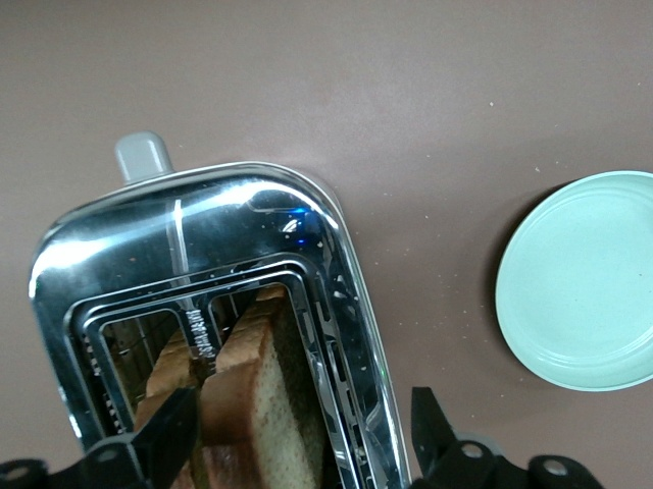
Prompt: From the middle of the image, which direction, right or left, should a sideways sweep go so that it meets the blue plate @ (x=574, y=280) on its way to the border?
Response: right

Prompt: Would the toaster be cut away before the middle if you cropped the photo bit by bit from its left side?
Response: yes

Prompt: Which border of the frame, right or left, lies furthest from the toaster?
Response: right

